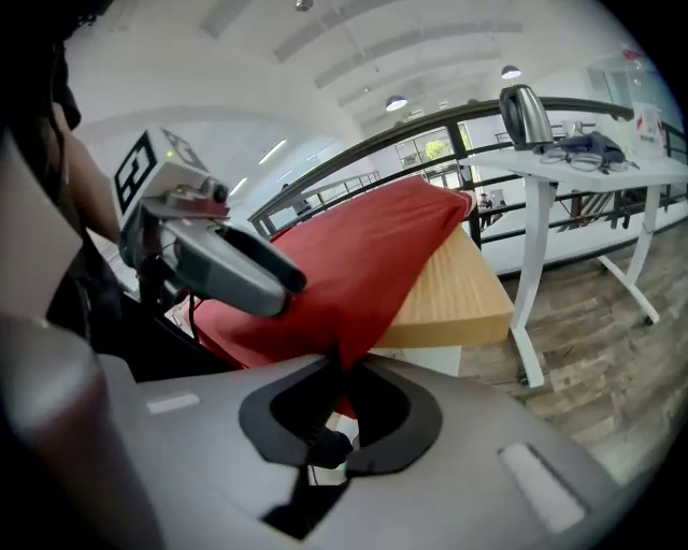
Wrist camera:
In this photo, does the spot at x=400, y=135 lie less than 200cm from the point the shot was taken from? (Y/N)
Y
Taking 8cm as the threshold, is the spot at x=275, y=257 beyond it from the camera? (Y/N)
Y
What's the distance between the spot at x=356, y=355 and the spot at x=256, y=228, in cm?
153.7
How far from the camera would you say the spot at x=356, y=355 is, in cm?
9.6
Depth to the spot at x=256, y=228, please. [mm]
1320
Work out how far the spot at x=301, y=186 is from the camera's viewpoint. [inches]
38.4
